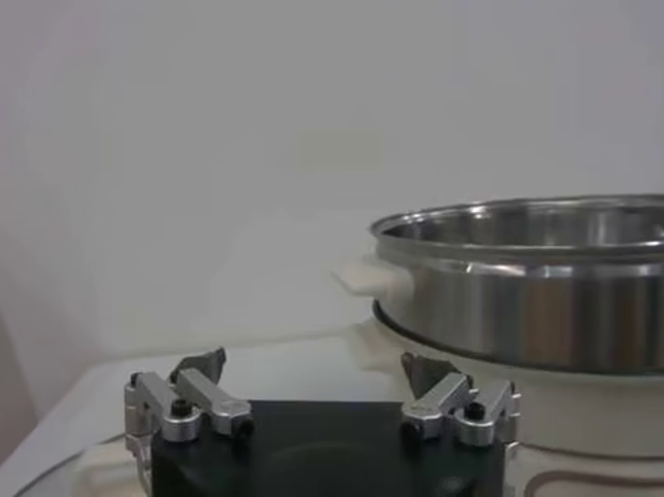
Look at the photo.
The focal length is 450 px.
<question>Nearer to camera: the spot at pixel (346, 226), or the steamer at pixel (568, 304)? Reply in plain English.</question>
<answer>Checking the spot at pixel (346, 226) against the steamer at pixel (568, 304), the one with less depth is the steamer at pixel (568, 304).</answer>
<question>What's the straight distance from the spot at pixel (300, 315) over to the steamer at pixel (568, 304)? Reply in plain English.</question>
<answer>The distance from the spot at pixel (300, 315) to the steamer at pixel (568, 304) is 51.0 cm.</answer>
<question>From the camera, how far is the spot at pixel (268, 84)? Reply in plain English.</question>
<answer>The camera is separated from the spot at pixel (268, 84) by 66.5 cm.</answer>
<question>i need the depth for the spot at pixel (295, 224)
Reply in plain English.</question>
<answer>The z-distance from the camera to the spot at pixel (295, 224) is 71.1 cm.</answer>
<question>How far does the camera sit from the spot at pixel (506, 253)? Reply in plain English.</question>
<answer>The distance between the lens and the spot at pixel (506, 253) is 28.2 cm.</answer>
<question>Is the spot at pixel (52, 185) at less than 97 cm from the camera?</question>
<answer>Yes.</answer>
